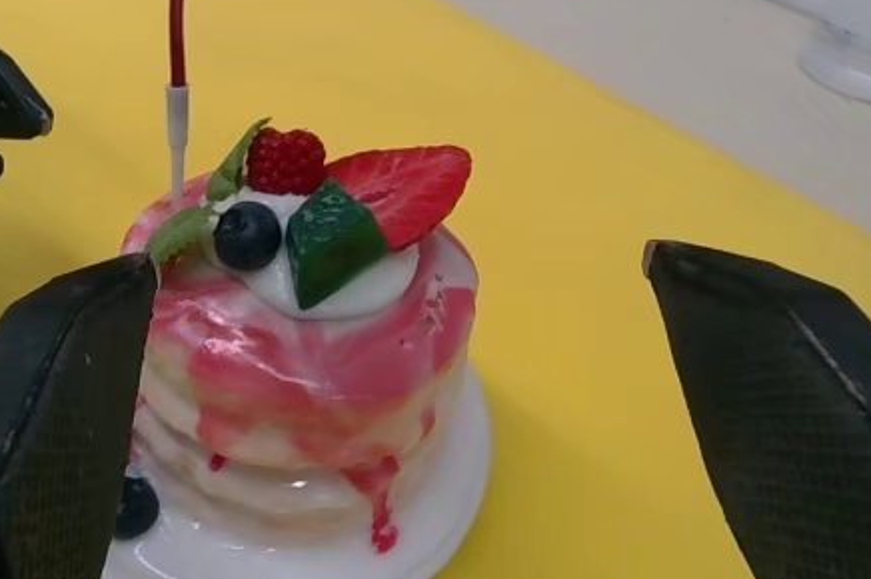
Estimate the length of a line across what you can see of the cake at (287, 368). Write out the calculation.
True span ~ 9.2 cm
Endpoints: (266, 537), (317, 138)
Span in the image = sqrt((317 - 266)**2 + (537 - 138)**2) = 402 px
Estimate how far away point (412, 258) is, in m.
0.172
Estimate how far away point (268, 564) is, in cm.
17.6
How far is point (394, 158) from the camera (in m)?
0.184
